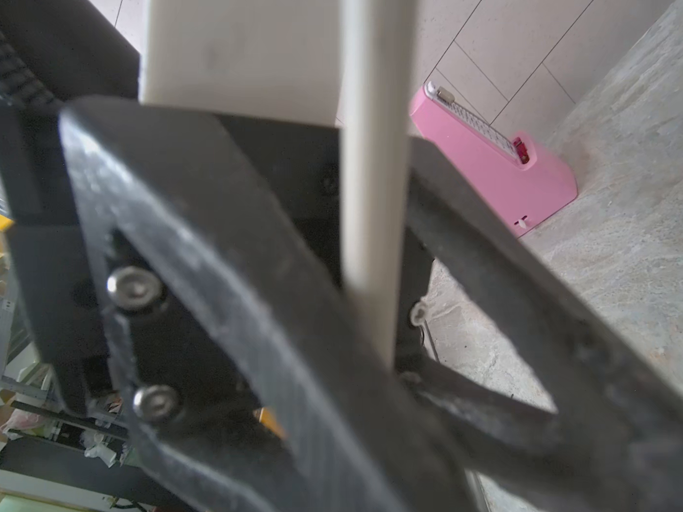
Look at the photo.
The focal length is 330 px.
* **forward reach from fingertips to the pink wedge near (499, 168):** 33.7cm.
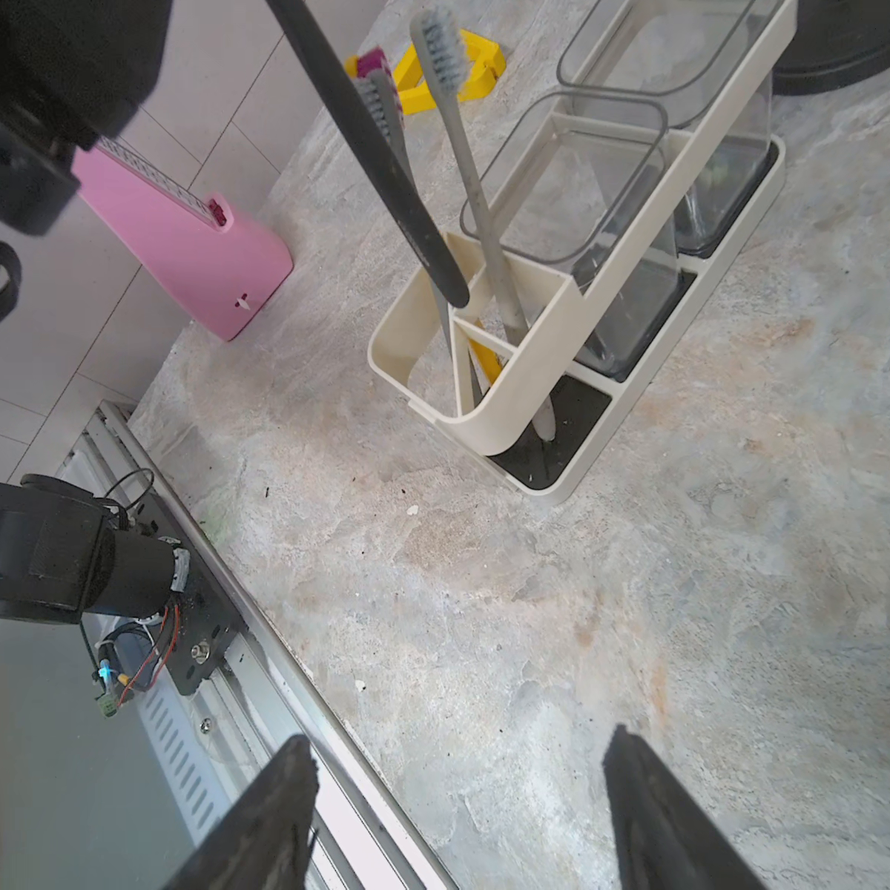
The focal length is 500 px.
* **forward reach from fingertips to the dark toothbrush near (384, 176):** 12.7cm.
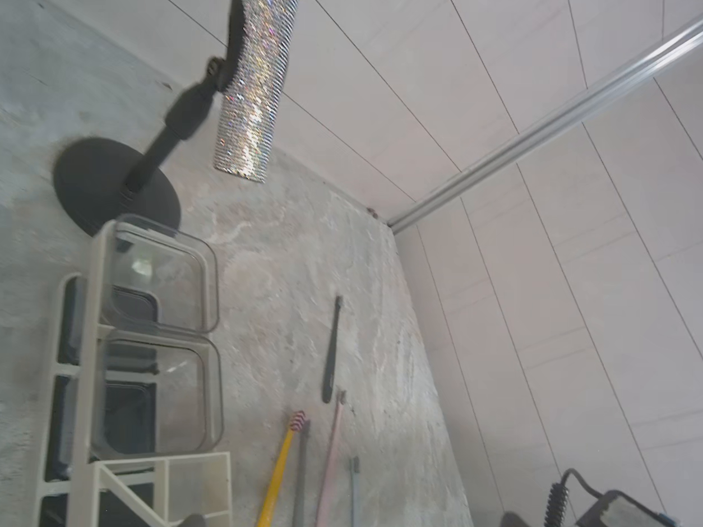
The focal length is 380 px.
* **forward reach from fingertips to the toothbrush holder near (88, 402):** 10.6cm.
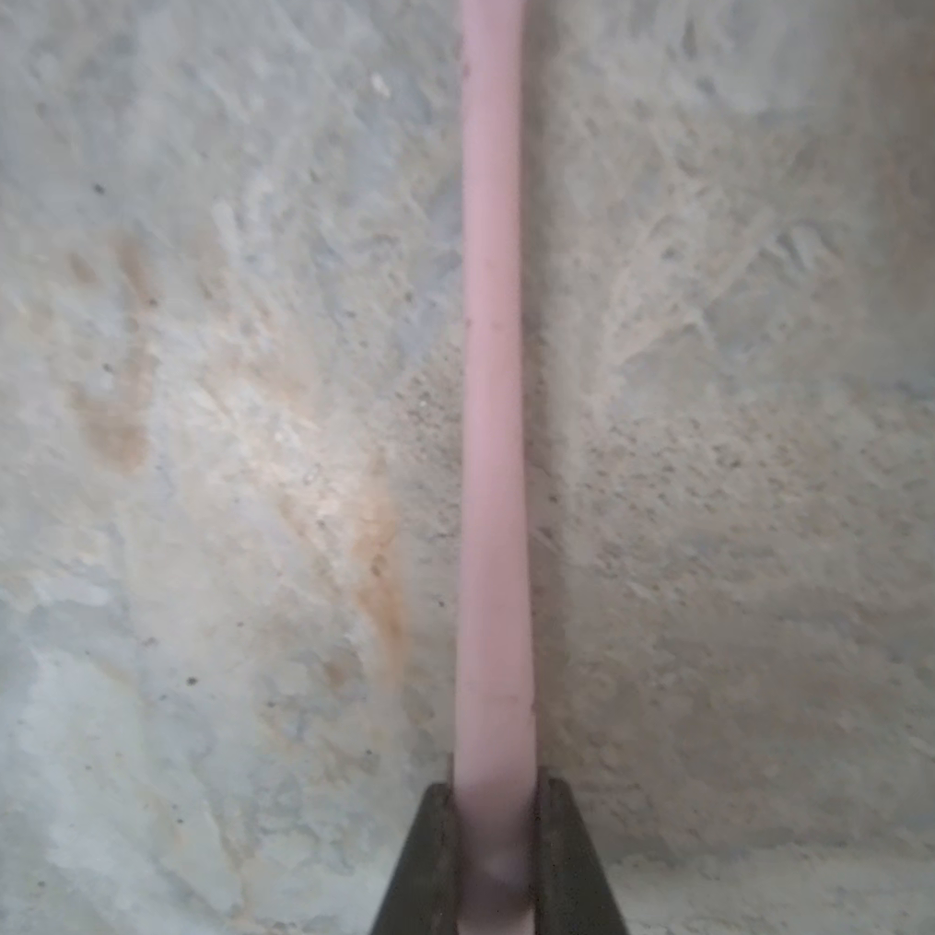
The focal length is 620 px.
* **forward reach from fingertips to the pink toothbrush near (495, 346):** 1.4cm.
